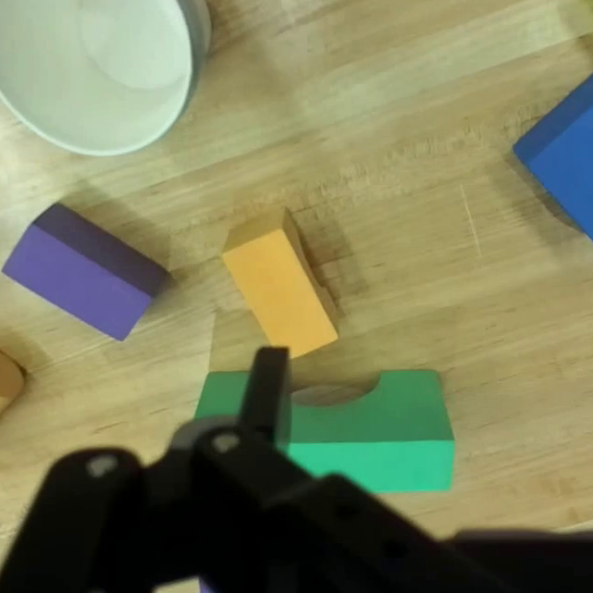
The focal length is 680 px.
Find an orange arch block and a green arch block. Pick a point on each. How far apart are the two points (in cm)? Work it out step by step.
Orange arch block: pixel (280, 284), depth ≈ 37.6 cm
Green arch block: pixel (398, 419), depth ≈ 39.8 cm
Gap across the image ≈ 10.3 cm
Depth gap = 39.8 − 37.6 = 2.2 cm
Total distance = √(gap across the image² + depth gap²) = √(10.3² + 2.2²) = 10.5 cm
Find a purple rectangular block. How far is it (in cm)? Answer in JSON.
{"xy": [82, 268], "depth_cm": 37.0}
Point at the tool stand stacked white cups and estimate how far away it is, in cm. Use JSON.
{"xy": [82, 53], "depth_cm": 25.9}
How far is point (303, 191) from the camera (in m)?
0.394
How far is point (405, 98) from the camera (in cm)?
37.2
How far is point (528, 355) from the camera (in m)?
0.443
